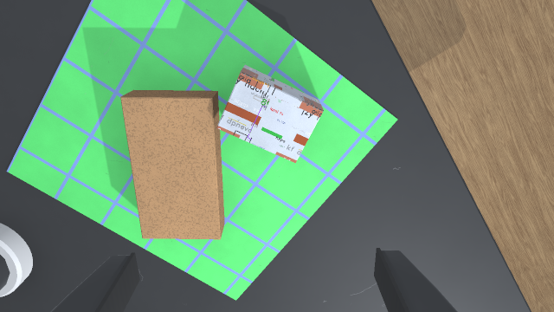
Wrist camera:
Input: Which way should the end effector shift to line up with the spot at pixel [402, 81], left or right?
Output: The spot at pixel [402, 81]? right.
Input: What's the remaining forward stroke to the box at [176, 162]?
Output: The box at [176, 162]: 20.0 centimeters.
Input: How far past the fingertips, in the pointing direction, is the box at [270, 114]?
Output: 18.9 centimeters forward.
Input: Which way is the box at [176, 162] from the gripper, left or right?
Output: Left, judging by the image.
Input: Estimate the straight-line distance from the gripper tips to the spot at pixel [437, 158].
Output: Roughly 28.5 centimeters.
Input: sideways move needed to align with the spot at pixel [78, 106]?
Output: It's 17.4 centimeters left.
